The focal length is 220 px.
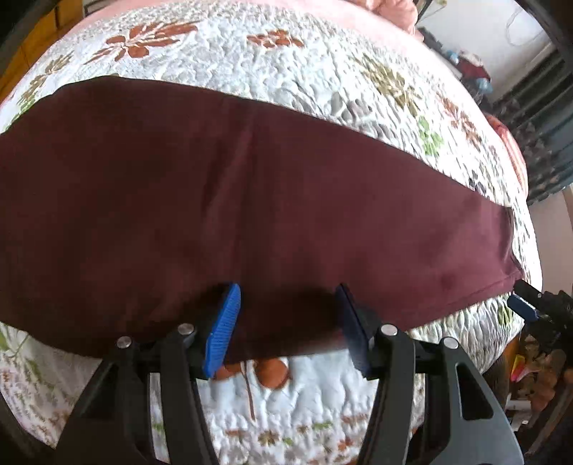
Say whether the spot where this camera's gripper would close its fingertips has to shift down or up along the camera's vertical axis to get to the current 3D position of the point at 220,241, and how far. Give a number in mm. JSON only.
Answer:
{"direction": "up", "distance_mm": 31}

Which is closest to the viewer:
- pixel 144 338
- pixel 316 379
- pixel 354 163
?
pixel 144 338

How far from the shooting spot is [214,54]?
169mm

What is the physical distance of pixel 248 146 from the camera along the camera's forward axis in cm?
13.4

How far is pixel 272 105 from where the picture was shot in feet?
0.495

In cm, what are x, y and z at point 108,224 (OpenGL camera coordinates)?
(-10.5, 0.6, -9.7)

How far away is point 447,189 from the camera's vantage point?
0.185 meters

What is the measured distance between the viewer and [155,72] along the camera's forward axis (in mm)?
142

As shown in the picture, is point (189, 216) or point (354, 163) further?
point (354, 163)

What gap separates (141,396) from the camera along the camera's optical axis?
42 millimetres

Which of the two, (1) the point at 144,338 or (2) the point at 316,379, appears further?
(2) the point at 316,379

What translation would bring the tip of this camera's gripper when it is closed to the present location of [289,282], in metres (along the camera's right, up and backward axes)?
(0.001, 0.008, 0.010)

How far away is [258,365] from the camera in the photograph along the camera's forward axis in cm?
10.9

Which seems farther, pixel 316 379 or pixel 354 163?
pixel 354 163

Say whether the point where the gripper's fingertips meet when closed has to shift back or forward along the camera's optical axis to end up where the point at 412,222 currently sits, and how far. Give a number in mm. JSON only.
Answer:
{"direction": "forward", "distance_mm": 26}

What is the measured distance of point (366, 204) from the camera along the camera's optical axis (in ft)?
0.488

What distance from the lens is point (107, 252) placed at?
93 millimetres

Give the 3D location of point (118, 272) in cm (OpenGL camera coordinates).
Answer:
(-9.3, -2.0, -9.3)

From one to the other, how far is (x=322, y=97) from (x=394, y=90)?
16.1cm

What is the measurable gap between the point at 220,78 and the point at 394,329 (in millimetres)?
228

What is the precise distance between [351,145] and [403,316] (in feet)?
0.449

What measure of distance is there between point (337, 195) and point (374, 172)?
45mm

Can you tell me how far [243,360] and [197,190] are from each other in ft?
0.329

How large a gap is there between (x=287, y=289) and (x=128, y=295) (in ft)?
0.295

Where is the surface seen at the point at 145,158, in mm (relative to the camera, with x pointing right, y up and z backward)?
(-91, 49, -112)

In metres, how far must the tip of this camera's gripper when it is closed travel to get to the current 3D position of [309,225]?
0.043

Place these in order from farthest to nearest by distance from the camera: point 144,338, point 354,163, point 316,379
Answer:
point 354,163, point 316,379, point 144,338
